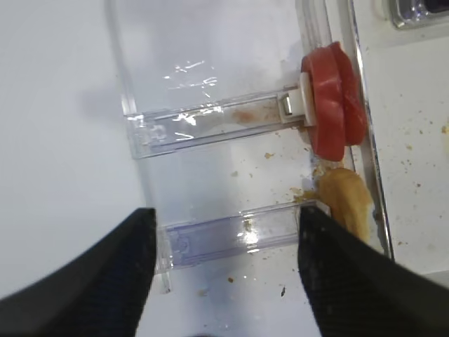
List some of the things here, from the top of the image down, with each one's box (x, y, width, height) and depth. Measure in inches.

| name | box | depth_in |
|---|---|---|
| clear plastic container | [107, 0, 247, 272] | 12.0 |
| bread piece | [319, 168, 55, 75] | 9.0 |

